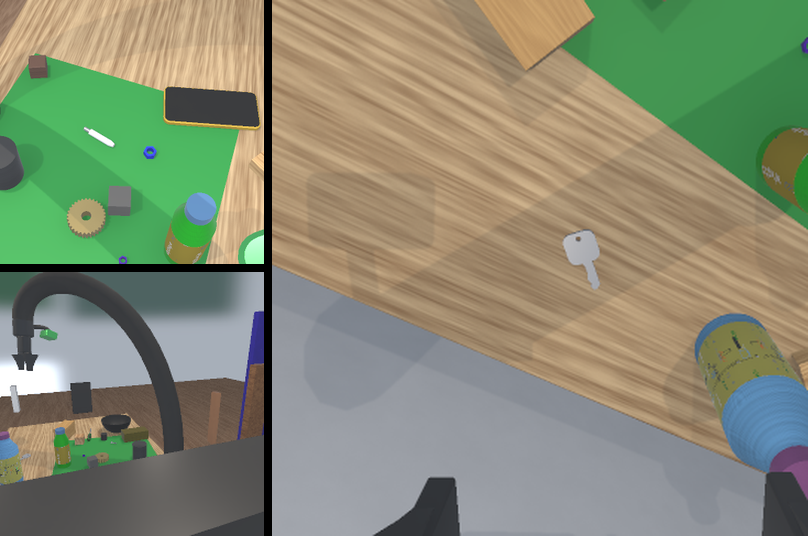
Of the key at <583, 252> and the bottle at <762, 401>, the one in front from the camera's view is the bottle.
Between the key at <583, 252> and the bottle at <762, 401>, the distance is 16.5 cm.
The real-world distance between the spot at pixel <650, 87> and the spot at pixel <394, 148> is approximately 18.1 cm.
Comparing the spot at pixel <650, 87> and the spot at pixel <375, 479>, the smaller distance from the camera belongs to the spot at pixel <650, 87>.
